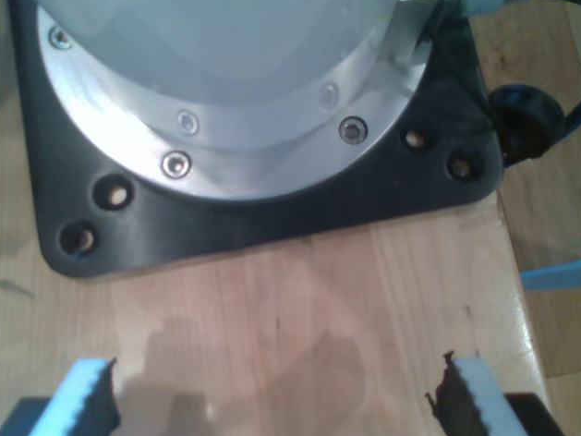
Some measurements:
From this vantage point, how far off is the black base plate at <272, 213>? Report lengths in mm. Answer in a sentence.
Along the camera's viewing axis, the black base plate at <272, 213> is 165 millimetres out.
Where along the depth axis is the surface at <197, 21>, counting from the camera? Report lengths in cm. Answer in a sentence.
In this image, the depth of the surface at <197, 21> is roughly 7.8 centimetres.
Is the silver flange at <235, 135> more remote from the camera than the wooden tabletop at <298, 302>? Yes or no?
No.
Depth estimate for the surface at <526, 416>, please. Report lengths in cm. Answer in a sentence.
The camera sees the surface at <526, 416> at a depth of 11.1 centimetres.
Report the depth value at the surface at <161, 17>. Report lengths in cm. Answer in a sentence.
The estimated depth of the surface at <161, 17> from the camera is 7.7 centimetres.
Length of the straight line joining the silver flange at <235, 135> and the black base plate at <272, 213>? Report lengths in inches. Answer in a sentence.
The direct distance between the silver flange at <235, 135> and the black base plate at <272, 213> works out to 1.7 inches.
